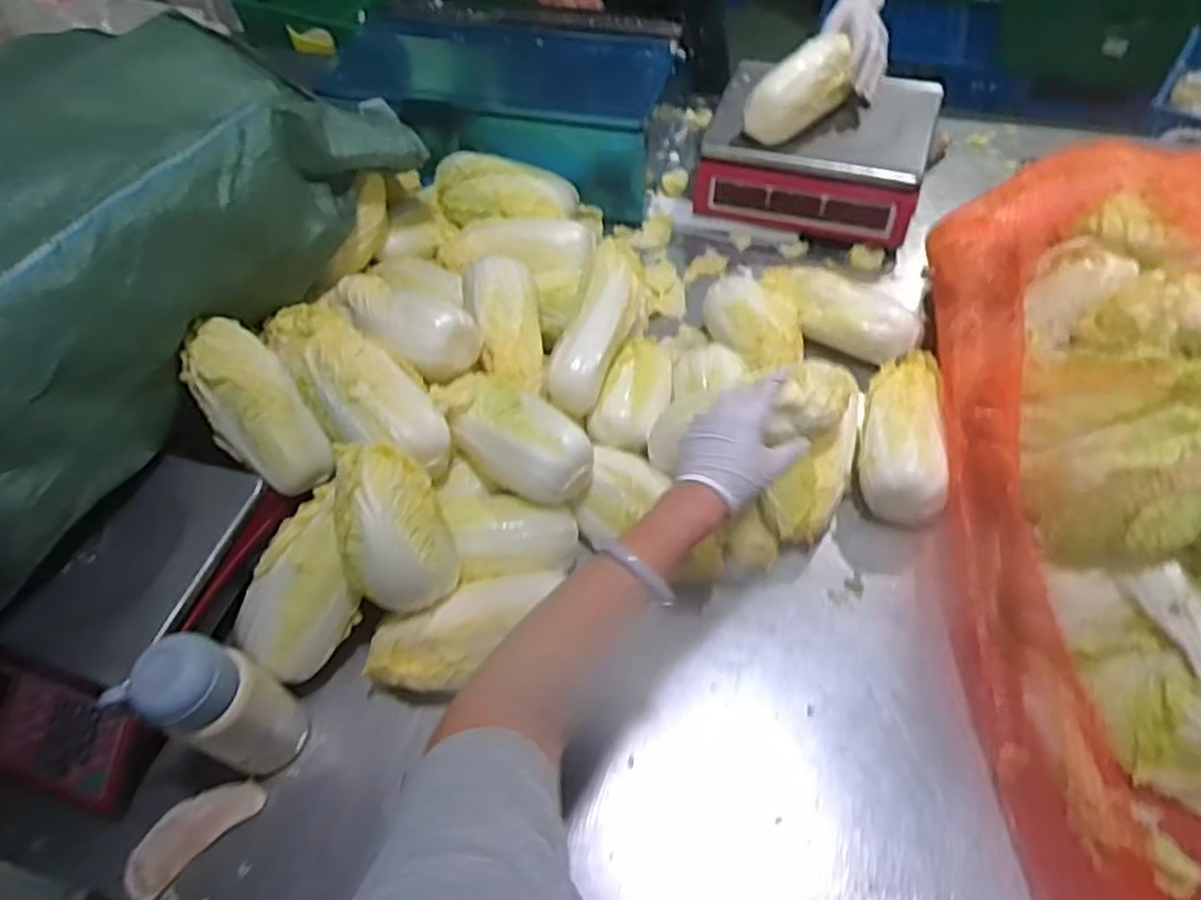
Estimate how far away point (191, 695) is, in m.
0.589
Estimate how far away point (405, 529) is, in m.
0.633
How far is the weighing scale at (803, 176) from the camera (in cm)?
107.1
